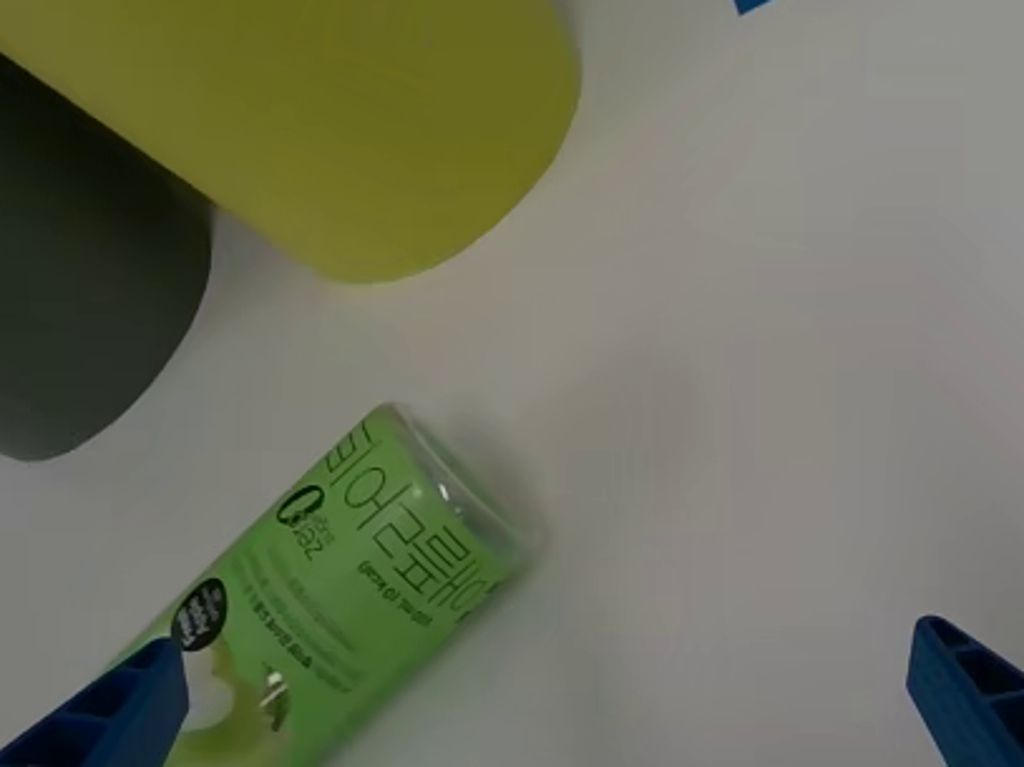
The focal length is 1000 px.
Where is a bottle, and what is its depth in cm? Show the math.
Position in the image: (388, 546)
Endpoints: (187, 593), (336, 742)
Size in pixels = sqrt((336 - 187)^2 + (742 - 593)^2) = 211 px
True size ≈ 6.2 cm
Depth = focal length * true size / size in pixels = 1000 * 6.2 / 211 = 29.4 cm
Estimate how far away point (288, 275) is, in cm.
45.6
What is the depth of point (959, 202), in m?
0.30
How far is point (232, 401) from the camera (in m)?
0.43
